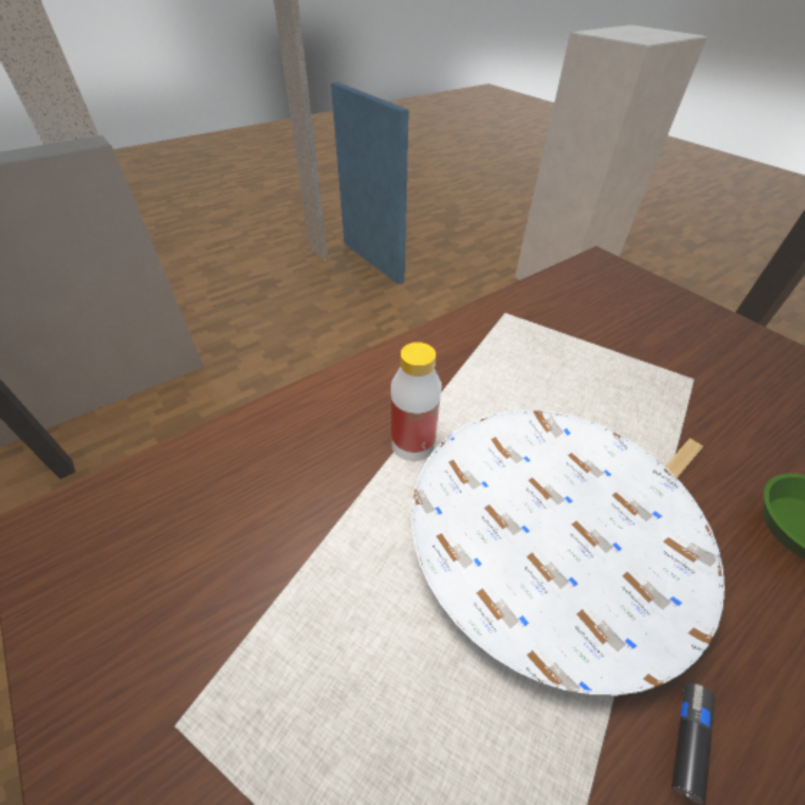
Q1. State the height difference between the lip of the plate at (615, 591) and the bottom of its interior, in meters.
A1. around 0.02 meters

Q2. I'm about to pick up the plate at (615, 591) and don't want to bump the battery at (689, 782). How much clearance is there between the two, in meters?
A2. around 0.01 meters

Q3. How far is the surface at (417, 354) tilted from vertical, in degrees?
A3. around 90 degrees

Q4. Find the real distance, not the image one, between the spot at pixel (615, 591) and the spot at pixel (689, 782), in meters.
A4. around 0.12 meters

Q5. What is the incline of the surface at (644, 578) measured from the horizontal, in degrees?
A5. around 0 degrees

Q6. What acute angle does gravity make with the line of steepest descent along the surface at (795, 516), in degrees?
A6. around 90 degrees

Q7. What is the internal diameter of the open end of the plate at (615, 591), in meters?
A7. around 0.26 meters

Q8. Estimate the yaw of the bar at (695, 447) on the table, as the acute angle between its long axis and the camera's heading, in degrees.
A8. around 47 degrees

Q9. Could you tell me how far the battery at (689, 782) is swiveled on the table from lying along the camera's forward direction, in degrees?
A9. around 30 degrees

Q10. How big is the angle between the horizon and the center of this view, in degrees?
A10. around 47 degrees

